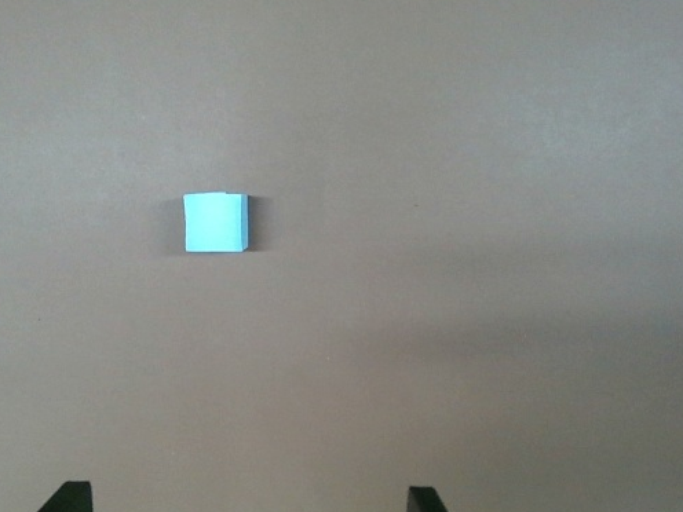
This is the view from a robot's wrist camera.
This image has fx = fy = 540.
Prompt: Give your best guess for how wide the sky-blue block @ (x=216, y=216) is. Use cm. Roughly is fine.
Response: Somewhere near 6cm.

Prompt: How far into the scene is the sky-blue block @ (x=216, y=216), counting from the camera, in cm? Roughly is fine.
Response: Depth: 55cm.

